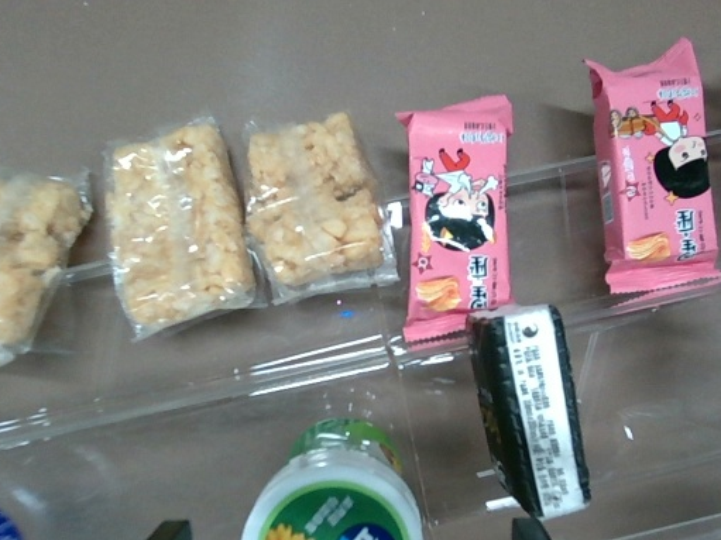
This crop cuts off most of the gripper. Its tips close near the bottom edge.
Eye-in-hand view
<question>What lateral and vertical jog brings the TCP onto the line toward the packet seen at (649,105)?</question>
<answer>136 millimeters to the right, 152 millimeters up.</answer>
<question>Tool tip moves 80 millimeters along its heading. Still short of the packet seen at (649,105) afterwards? True or false?</question>
<answer>True.</answer>
